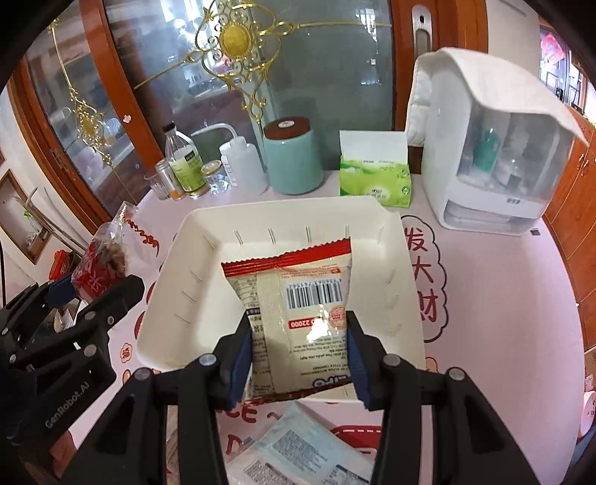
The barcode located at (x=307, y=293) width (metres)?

0.011 metres

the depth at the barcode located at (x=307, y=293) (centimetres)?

10.6 centimetres

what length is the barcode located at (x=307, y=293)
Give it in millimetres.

26 millimetres

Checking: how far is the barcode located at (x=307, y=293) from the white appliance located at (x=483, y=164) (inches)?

13.2 inches

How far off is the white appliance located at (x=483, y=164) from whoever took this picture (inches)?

9.2 inches

